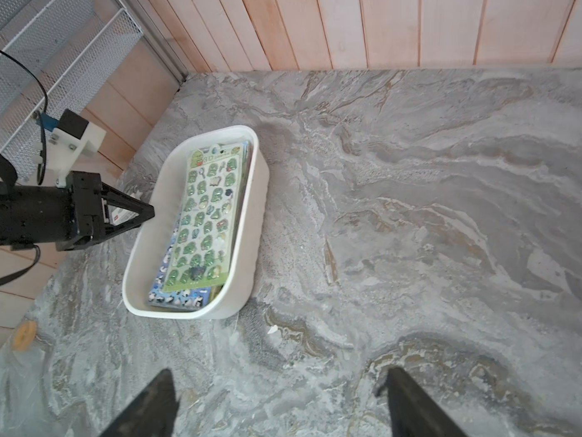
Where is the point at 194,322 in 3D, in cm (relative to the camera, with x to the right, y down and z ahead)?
(-12.6, 12.7, 36.1)

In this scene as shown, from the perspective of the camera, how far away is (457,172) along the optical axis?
30.7cm

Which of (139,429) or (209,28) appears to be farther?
(209,28)

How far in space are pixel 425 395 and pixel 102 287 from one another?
53.3 cm

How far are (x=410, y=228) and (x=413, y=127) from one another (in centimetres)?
13.2

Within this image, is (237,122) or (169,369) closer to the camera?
(169,369)

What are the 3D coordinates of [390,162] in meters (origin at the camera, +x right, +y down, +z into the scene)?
(0.122, -0.063, 0.347)

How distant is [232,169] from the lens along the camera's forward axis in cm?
39.5

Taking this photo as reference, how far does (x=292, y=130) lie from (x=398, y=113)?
15.7 cm

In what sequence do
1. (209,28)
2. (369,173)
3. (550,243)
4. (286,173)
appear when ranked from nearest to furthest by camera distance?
(550,243), (369,173), (286,173), (209,28)

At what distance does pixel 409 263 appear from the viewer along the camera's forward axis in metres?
0.285

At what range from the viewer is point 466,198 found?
291 millimetres

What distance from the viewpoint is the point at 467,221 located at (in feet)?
0.922

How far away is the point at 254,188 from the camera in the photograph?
356mm

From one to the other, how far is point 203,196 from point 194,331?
0.168 metres

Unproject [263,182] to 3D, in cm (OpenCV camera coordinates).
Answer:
(-3.8, -4.6, 38.3)

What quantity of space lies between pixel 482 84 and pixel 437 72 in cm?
6.0

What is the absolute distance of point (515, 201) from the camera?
271 millimetres

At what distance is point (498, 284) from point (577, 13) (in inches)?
11.35

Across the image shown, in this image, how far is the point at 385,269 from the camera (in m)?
0.292

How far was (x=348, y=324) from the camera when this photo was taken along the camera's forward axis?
28.3 cm

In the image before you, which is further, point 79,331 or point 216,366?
point 79,331

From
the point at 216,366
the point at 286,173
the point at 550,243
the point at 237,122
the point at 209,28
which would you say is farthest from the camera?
the point at 209,28
